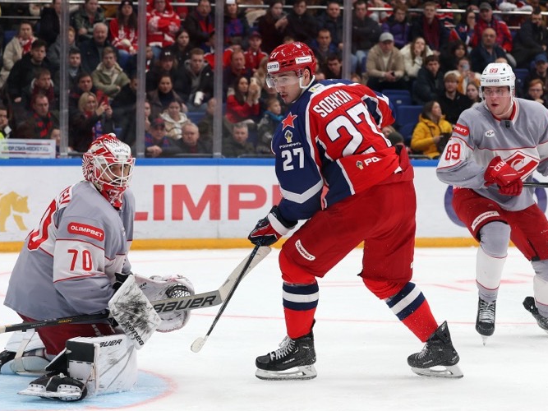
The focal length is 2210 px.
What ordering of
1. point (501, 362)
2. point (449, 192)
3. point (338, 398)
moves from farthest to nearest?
point (449, 192) > point (501, 362) > point (338, 398)

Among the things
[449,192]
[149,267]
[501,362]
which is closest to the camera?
[501,362]

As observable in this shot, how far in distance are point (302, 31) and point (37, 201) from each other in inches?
120

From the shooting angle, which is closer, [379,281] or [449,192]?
[379,281]

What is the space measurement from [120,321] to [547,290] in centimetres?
335

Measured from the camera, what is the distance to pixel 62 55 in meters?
17.4

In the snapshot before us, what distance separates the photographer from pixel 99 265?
284 inches

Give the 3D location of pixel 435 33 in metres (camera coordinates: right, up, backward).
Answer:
(1.43, 1.53, -19.68)

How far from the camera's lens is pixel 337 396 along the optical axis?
7.26m

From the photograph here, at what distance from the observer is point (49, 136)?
1733 cm

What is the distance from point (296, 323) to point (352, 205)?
52 cm

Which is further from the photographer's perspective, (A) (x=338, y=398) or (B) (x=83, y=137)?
(B) (x=83, y=137)

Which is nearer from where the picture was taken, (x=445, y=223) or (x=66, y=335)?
(x=66, y=335)

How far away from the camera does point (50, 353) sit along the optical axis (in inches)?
304

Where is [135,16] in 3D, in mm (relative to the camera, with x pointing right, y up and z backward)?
(-1104, 1515, -17656)

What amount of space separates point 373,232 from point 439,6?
12.5 meters

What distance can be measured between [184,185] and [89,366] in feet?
35.4

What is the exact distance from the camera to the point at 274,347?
928 cm

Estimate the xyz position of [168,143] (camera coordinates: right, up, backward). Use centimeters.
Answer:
(-86, 50, -1782)

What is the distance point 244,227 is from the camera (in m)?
18.0

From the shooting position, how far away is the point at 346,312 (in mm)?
11211

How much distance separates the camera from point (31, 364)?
306 inches

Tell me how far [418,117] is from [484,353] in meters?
10.1
